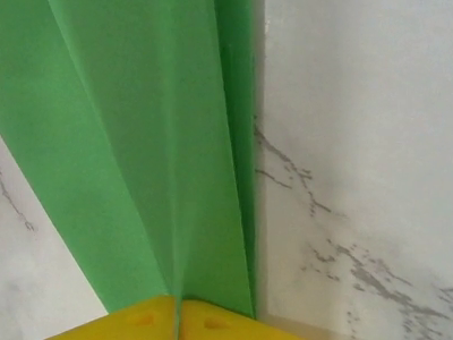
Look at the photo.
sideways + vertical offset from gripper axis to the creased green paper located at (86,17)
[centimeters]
Left 2.0 cm / up 5.8 cm.
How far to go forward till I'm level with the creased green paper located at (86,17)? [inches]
1.0 in.
